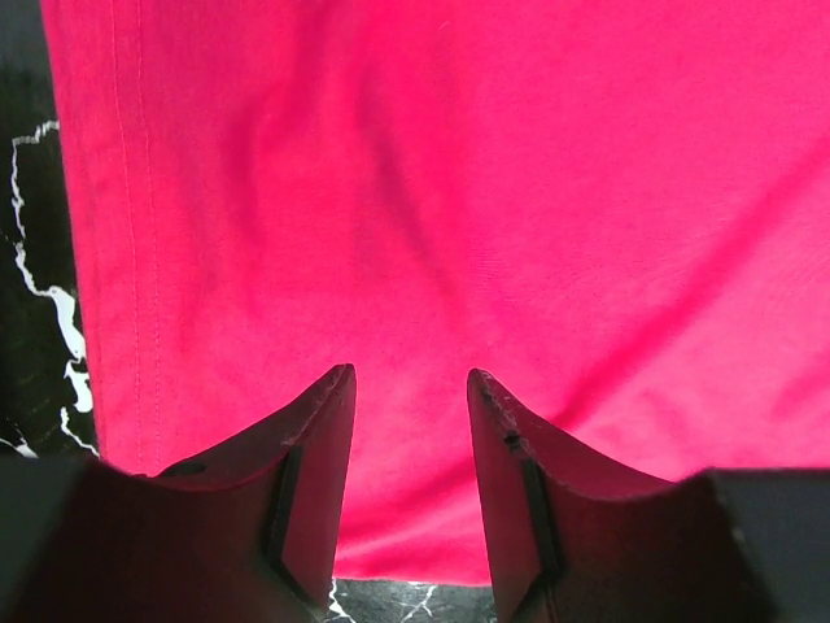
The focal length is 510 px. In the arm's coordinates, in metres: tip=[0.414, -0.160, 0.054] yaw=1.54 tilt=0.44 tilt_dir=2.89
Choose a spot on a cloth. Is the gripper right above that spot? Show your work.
Cloth: pixel (563, 197)
Where the gripper would land: (401, 325)
Error right in the image ≈ 0.053 m
Error up in the image ≈ 0.047 m
Image right, in the arm's axes = (cos(yaw), sin(yaw)) = (cos(1.54), sin(1.54)) = (0.031, 1.000)
Image up, in the arm's axes = (-sin(yaw), cos(yaw)) = (-1.000, 0.031)
Move = error right · image right + error up · image up = 0.053 · (0.031, 1.000) + 0.047 · (-1.000, 0.031) = (-0.045, 0.054) m
Target = tip + move = (0.414, -0.160) + (-0.045, 0.054) = (0.369, -0.106) m
Distance to move = √((-0.045)² + 0.054²) = 0.070 m
Lined up (within 0.02 m)? 0.070 ≥ 0.02, so no
